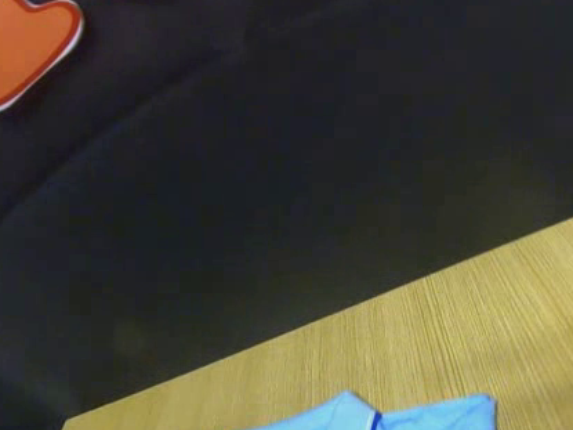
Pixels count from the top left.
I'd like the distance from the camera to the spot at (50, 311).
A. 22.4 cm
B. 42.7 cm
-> B
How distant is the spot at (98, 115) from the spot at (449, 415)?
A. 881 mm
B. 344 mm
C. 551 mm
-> B
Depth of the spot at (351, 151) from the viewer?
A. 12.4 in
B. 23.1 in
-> A
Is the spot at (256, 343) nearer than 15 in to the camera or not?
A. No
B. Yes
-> A
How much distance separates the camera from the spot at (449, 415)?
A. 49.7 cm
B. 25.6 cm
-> B
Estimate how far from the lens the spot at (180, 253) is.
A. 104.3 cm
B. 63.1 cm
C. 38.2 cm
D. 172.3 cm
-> C
